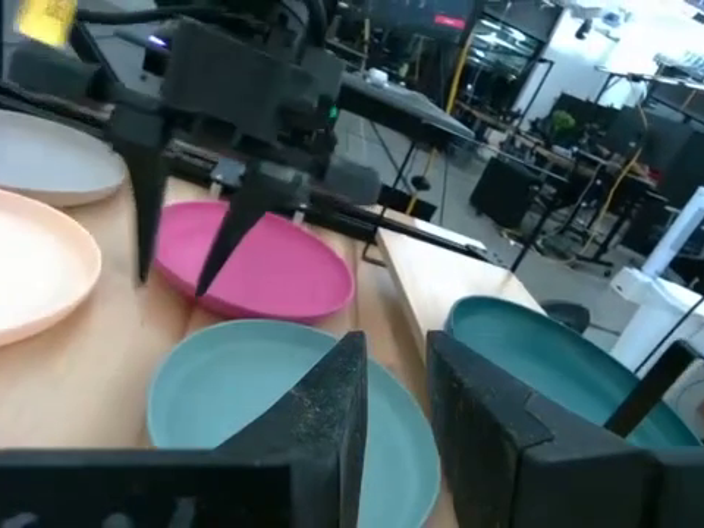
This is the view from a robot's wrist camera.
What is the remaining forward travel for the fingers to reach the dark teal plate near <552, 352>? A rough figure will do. 27 cm
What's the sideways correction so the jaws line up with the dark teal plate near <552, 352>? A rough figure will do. 16 cm to the right
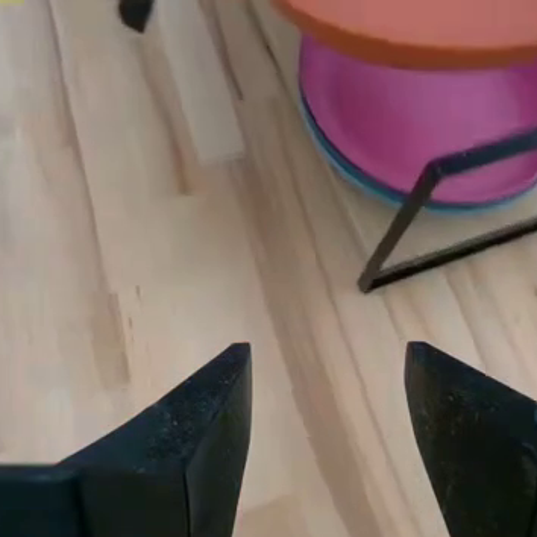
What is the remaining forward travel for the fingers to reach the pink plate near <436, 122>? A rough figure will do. 28 cm
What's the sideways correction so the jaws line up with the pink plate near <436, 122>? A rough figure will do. 9 cm to the right
